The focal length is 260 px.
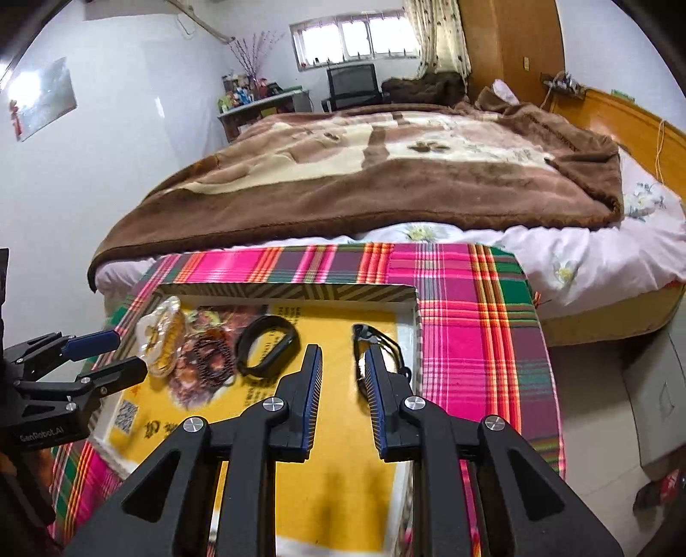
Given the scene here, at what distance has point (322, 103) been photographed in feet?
6.26

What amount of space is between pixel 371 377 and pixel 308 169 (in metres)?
0.70

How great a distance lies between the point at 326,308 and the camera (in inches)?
10.18

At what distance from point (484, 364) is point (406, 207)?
351mm

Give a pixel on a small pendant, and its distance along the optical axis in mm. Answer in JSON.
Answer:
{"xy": [382, 336], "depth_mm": 224}

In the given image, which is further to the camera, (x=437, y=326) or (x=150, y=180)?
(x=150, y=180)

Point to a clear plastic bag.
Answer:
(163,343)

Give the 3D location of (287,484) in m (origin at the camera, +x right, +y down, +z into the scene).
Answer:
(-0.039, 0.143, 0.150)

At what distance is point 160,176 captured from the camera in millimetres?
1359

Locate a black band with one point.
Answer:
(275, 319)

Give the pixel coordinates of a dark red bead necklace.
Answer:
(210, 360)

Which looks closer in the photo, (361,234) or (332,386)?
(332,386)

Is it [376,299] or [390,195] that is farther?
[390,195]

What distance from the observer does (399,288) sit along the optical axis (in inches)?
8.97

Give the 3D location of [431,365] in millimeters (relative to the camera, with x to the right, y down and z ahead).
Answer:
(76, 65, 205)

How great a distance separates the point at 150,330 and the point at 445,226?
1.496 ft

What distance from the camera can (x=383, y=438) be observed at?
6.9 cm

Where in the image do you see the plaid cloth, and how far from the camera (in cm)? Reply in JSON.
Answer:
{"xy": [463, 326], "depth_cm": 22.5}

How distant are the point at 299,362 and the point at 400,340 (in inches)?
3.56

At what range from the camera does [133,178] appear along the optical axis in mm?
1137

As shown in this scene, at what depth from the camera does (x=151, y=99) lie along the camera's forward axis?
1081 mm

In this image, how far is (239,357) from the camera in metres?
0.22

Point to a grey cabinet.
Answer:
[660, 394]
